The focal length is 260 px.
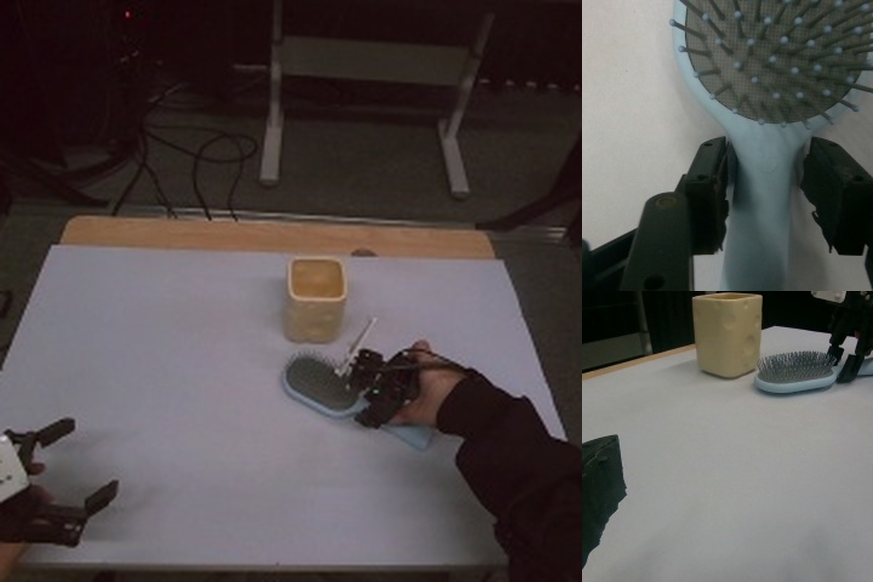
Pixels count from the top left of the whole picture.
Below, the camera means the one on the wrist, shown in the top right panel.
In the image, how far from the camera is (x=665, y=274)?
4.5 cm

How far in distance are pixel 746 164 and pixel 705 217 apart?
0.023 m

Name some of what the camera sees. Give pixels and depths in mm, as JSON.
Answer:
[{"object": "hairbrush", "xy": [770, 91], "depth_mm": 78}]

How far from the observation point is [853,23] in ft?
0.243

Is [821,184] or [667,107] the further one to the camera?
[667,107]

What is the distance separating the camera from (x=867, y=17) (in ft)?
0.244

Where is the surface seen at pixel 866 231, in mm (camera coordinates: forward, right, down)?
(69, 38, 23)

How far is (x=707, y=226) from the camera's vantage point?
0.234ft

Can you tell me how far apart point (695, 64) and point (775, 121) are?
0.030 m

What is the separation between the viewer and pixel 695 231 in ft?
0.235

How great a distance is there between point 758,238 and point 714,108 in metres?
0.046

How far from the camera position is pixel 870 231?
0.068 m

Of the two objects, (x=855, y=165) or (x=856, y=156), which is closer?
(x=855, y=165)

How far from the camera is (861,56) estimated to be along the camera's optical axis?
7.5 cm

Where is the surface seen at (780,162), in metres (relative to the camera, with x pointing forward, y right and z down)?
(0.084, 0.017, 0.005)

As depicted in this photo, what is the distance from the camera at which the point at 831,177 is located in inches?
2.85

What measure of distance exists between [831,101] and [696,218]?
0.171ft
